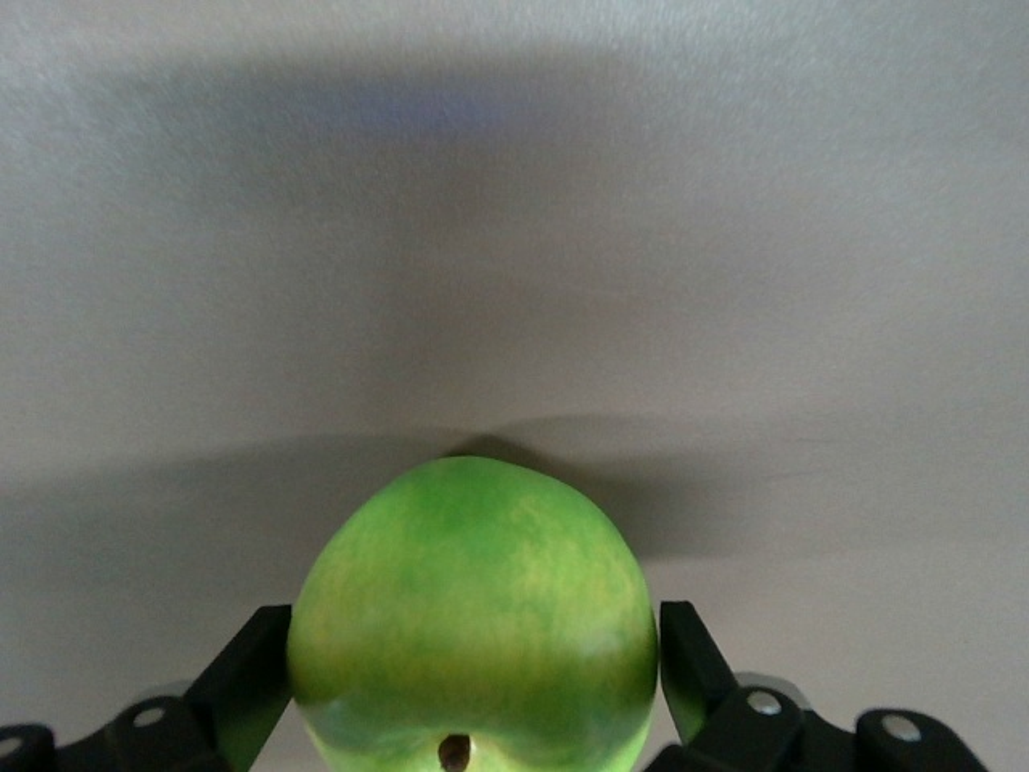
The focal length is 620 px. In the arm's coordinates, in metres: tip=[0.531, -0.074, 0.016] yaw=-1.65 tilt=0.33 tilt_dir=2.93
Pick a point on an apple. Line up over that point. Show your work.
Apple: pixel (473, 631)
Going straight down, the gripper lands at: (483, 567)
Gap right in the image: about 0.004 m
Gap up in the image: about 0.037 m, after correcting for the viewing angle (in raw pixels, the point is below the landing spot)
Image right, in the arm's axes = (cos(yaw), sin(yaw)) = (cos(-1.65), sin(-1.65)) = (-0.079, -0.997)
Image up, in the arm's axes = (-sin(yaw), cos(yaw)) = (0.997, -0.079)
Move = gap right * image right + gap up * image up = 0.004 * (-0.079, -0.997) + 0.037 * (0.997, -0.079) = (0.037, -0.007) m
Goal = tip + move = (0.531, -0.074) + (0.037, -0.007) = (0.568, -0.081) m
Length of the move = sqrt(0.037^2 + (-0.007)^2) = 0.038 m
Lined up to begin with (within 0.02 m)? 0.038 >= 0.02, so no
